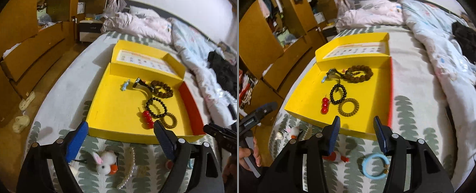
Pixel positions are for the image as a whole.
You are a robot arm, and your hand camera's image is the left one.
Query: How do the small blue charm at (124, 85) and the yellow box at (115, 112) compare, which is closer to the camera?
Result: yellow box
Query: Determine the distance from the yellow box at (115, 112) to the watch at (139, 83). In cm, please. Leave out the unit.
Result: 14.1
Query: Let me know the depth of pixel (119, 72). In cm, please. Leave out the unit.
Result: 37.2
Query: is the watch at (139, 83) nearer to camera compared to the red bead clip at (147, 117)
Yes or no?
Result: No.
Query: what is distance of the pearl clip at (129, 166) to the camera
In cm, please. Leave out the unit.
Result: 17.8
